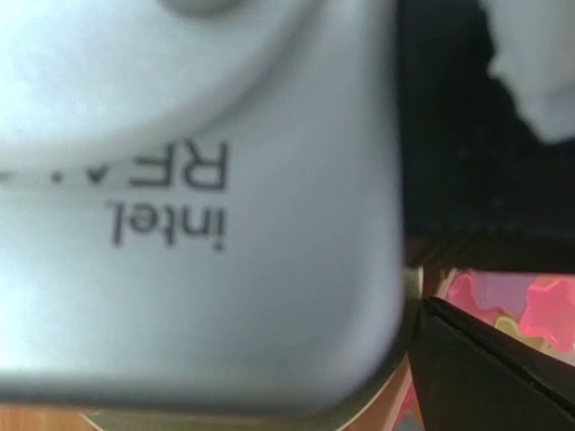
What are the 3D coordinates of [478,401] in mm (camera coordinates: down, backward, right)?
(29, -113, 29)

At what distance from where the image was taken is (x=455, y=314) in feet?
0.433

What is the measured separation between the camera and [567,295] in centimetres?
21.6

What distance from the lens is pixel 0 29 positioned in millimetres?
33

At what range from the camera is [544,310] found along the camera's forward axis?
0.216 m

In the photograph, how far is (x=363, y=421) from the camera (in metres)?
0.209

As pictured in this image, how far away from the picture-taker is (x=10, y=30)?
1.29 inches

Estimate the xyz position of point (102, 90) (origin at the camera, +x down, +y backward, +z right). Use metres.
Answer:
(-0.006, -0.033, -0.009)

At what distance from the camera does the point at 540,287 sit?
214mm

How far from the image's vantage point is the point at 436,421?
0.131 m

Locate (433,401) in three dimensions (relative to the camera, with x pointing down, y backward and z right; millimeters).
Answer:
(35, -134, 27)

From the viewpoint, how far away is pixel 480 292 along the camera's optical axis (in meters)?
0.212
